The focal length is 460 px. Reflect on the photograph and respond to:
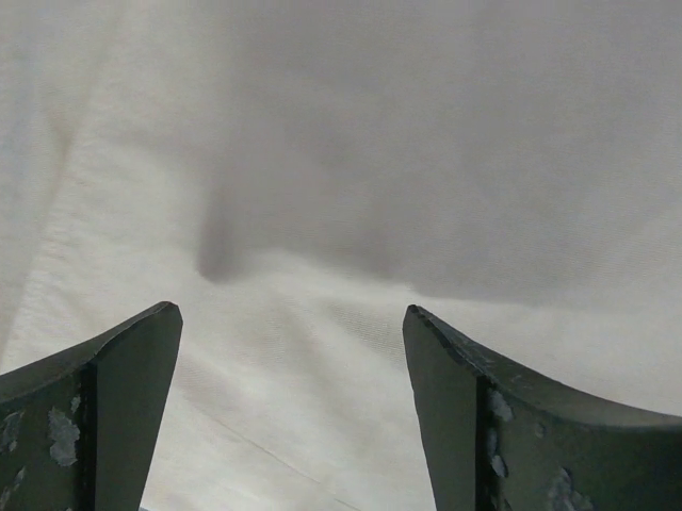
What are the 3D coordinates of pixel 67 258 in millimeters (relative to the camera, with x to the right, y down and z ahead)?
(-107, 1, 171)

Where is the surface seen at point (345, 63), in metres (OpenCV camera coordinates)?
(0.001, -0.055, 0.133)

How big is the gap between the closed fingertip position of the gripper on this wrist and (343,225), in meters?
0.034

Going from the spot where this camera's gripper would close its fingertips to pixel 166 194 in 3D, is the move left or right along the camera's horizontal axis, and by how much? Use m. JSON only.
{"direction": "left", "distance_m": 0.044}

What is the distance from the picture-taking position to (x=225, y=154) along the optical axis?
14.8cm

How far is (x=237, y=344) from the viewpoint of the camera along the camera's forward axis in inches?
7.14

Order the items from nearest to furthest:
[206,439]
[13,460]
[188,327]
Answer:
[13,460], [188,327], [206,439]

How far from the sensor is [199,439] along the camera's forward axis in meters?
0.210

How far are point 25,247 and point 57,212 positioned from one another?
2.4 cm

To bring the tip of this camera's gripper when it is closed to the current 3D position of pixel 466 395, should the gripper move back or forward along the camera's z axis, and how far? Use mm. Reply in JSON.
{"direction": "back", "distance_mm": 55}

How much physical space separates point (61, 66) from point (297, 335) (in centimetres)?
12.3

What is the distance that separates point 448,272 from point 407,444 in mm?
84

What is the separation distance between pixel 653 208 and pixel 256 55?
0.414 ft

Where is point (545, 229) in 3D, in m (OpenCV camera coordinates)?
(0.064, -0.008, 0.148)

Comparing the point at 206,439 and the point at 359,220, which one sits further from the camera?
the point at 206,439

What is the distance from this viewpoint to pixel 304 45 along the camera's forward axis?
0.131 metres

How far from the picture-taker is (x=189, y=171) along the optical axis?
0.151m

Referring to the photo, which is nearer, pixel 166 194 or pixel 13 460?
pixel 13 460

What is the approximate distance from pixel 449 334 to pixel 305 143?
0.072m

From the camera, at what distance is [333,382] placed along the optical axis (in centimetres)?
18.6

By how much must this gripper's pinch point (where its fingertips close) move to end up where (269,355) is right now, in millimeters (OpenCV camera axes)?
(-12, 21, 34)

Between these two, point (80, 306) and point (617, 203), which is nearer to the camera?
point (617, 203)

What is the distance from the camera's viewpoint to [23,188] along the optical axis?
6.32 inches

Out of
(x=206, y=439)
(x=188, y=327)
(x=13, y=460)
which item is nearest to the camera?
(x=13, y=460)

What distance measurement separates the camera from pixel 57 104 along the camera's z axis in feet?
0.480

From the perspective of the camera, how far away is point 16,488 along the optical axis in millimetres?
64

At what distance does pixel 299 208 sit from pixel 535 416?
0.340 ft
